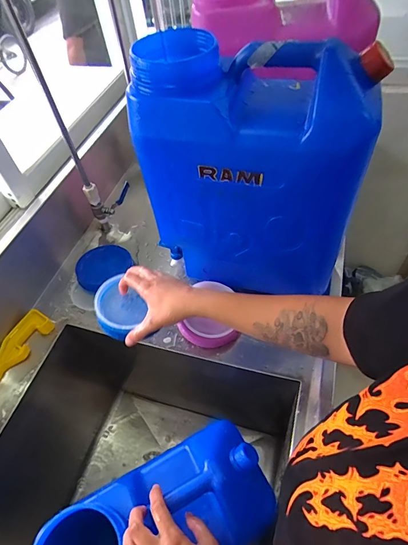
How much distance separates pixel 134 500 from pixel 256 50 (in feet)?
1.99

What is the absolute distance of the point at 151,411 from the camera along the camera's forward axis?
0.92 meters

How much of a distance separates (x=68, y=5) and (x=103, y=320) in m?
1.65

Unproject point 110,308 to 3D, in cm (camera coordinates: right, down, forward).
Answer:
(-15.2, 5.9, 55.8)

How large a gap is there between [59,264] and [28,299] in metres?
0.12

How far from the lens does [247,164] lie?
44.2 cm

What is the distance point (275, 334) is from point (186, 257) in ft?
0.79

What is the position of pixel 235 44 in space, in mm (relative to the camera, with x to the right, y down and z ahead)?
(56, -405, 613)

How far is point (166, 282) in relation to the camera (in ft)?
1.76

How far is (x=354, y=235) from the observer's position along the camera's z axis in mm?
1245

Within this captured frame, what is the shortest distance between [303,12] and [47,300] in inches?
28.69

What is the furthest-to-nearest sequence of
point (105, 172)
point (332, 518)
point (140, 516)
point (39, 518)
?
point (105, 172) → point (39, 518) → point (140, 516) → point (332, 518)

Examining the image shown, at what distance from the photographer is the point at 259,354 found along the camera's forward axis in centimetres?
60.9

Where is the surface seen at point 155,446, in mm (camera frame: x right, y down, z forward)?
(-122, 440, 872)

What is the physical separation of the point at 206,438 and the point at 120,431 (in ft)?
1.46

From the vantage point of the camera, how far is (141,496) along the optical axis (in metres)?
0.49

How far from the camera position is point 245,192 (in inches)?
18.59

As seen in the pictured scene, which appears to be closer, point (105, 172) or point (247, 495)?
point (247, 495)

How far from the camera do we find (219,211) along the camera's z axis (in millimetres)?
511

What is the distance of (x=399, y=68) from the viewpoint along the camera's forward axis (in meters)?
0.85

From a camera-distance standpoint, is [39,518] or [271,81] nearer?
[271,81]

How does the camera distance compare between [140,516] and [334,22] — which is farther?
[334,22]

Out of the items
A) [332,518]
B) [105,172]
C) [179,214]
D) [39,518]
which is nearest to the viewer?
[332,518]
